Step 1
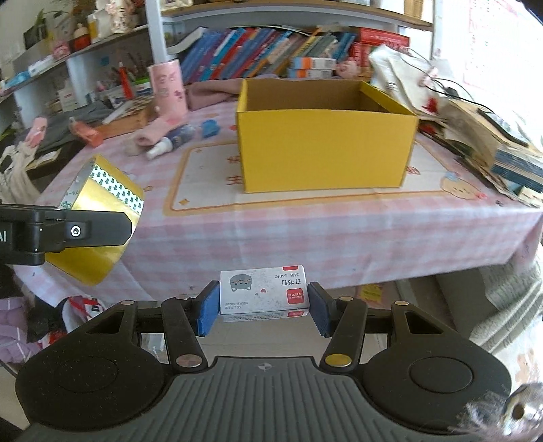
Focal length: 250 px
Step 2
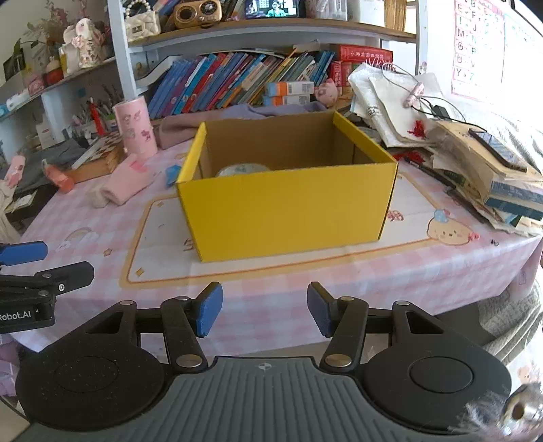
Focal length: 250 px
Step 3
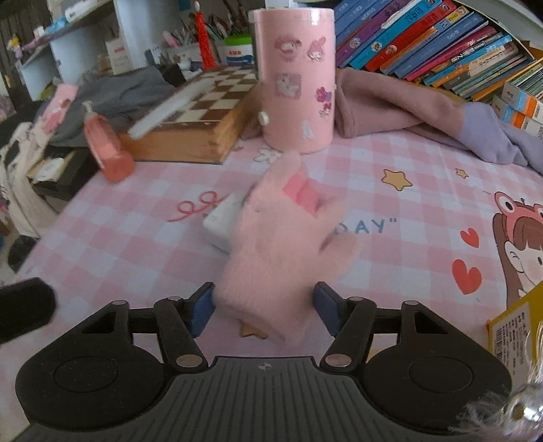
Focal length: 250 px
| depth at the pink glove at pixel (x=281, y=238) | 16 cm |
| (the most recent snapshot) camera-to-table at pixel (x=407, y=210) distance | 21 cm |
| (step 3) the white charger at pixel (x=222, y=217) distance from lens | 19 cm |
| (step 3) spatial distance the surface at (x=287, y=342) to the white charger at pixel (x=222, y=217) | 10 cm |
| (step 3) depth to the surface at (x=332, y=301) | 10 cm |
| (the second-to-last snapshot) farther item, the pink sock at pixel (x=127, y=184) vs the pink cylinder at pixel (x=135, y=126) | The pink cylinder |
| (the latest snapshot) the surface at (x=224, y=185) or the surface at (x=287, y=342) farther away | The surface at (x=224, y=185) |
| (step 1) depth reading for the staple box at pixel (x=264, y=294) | 13 cm |
